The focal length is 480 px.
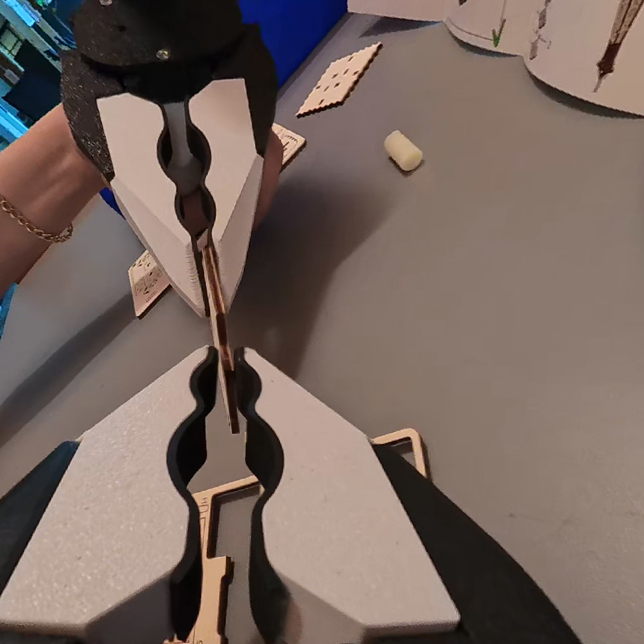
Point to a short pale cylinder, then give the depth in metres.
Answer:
[402,151], 0.246 metres

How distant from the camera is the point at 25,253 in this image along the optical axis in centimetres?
32.4

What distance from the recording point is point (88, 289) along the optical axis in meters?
0.47

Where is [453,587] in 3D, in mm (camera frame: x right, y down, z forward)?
(17, 38, 68)

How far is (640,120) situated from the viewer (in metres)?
0.19

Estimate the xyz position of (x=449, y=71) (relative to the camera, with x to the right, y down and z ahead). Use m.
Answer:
(0.056, -0.120, 0.282)

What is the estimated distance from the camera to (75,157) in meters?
0.30

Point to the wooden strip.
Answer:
[229,391]

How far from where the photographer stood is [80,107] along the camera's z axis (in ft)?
0.65

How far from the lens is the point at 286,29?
41.3 cm

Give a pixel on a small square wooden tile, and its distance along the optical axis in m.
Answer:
[338, 79], 0.359 m

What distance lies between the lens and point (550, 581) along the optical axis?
0.12 m

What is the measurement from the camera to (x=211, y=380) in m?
0.12
